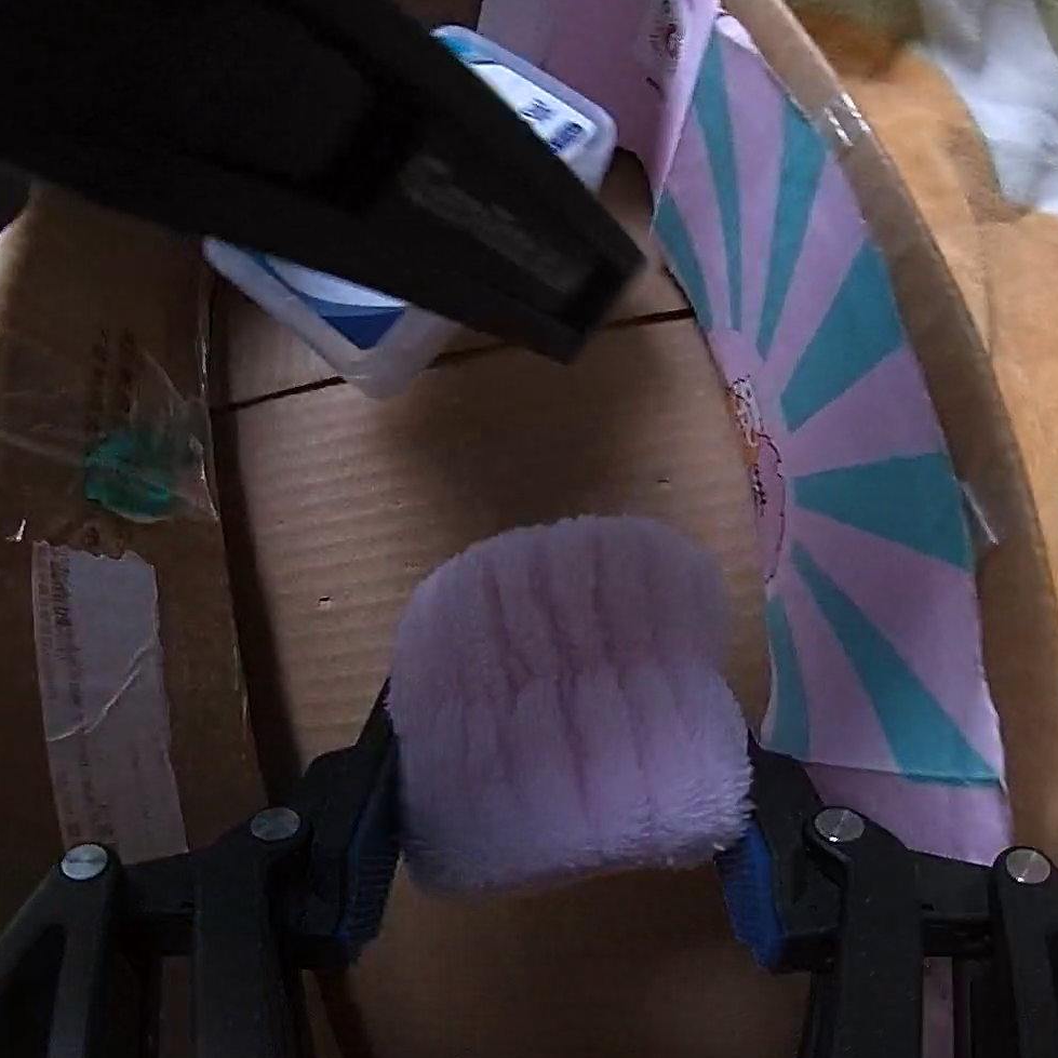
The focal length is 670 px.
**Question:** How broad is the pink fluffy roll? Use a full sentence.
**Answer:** The width across the pink fluffy roll works out to 1.9in.

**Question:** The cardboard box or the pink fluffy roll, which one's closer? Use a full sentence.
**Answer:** When the pink fluffy roll and the cardboard box are compared by distance to the camera, the closer is the pink fluffy roll.

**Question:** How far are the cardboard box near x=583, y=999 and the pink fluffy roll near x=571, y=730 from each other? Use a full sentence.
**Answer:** Taking depth into account, the cardboard box near x=583, y=999 and the pink fluffy roll near x=571, y=730 are 4.4in apart.

